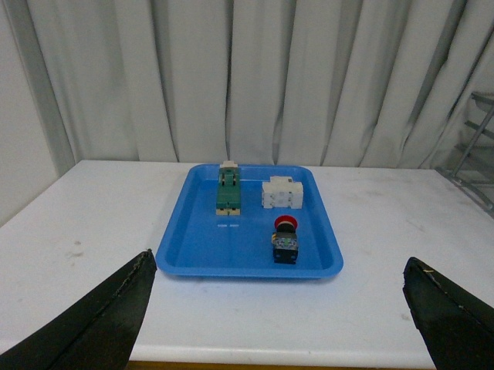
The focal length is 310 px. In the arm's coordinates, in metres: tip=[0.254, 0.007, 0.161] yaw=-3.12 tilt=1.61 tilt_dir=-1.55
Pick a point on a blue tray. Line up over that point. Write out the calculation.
Blue tray: pixel (194, 255)
Where the gripper would land: below the picture
Gap right in the picture ≈ -0.085 m
Gap up in the picture ≈ 0.297 m
Picture right, in the arm's axes = (cos(yaw), sin(yaw)) = (cos(-3.12), sin(-3.12)) = (-1.000, -0.022)
Picture up, in the arm's axes = (-sin(yaw), cos(yaw)) = (0.022, -1.000)
Move = gap right · picture right + gap up · picture up = -0.085 · (-1.000, -0.022) + 0.297 · (0.022, -1.000) = (0.092, -0.295) m
Goal = tip + move = (0.254, 0.007) + (0.092, -0.295) = (0.346, -0.288) m
Distance to move = √(0.092² + (-0.295)²) = 0.309 m
Lined up to begin with (within 0.02 m)? 0.309 ≥ 0.02, so no
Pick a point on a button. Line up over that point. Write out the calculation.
Button: pixel (285, 241)
Where the gripper would land: below the picture
Gap right in the picture ≈ 0.054 m
Gap up in the picture ≈ 0.294 m
Picture right, in the arm's axes = (cos(yaw), sin(yaw)) = (cos(-3.12), sin(-3.12)) = (-1.000, -0.022)
Picture up, in the arm's axes = (-sin(yaw), cos(yaw)) = (0.022, -1.000)
Move = gap right · picture right + gap up · picture up = 0.054 · (-1.000, -0.022) + 0.294 · (0.022, -1.000) = (-0.048, -0.295) m
Goal = tip + move = (0.254, 0.007) + (-0.048, -0.295) = (0.206, -0.288) m
Distance to move = √((-0.048)² + (-0.295)²) = 0.299 m
Lined up to begin with (within 0.02 m)? 0.299 ≥ 0.02, so no
